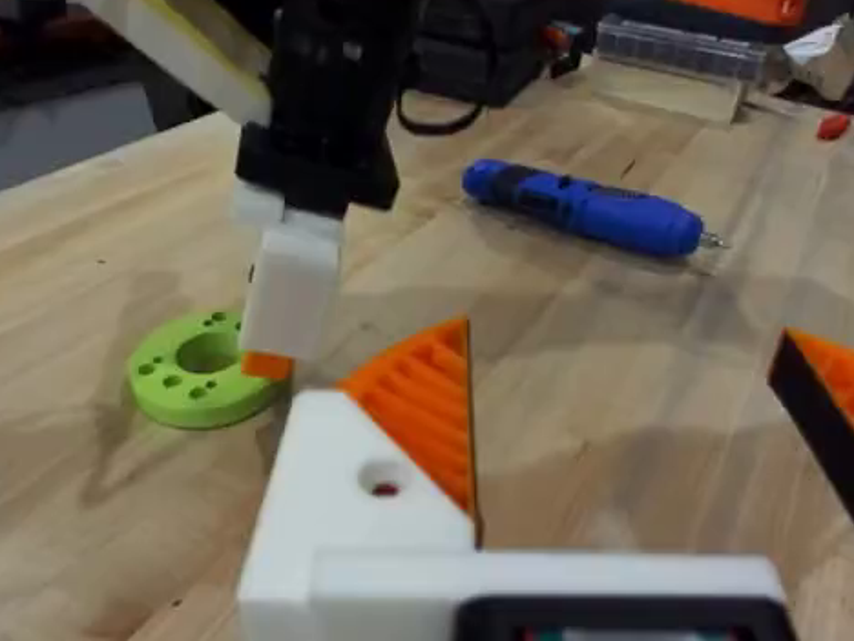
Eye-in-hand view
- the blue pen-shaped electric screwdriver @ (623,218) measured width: 4.3 cm.
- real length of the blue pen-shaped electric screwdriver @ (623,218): 23.1 cm.
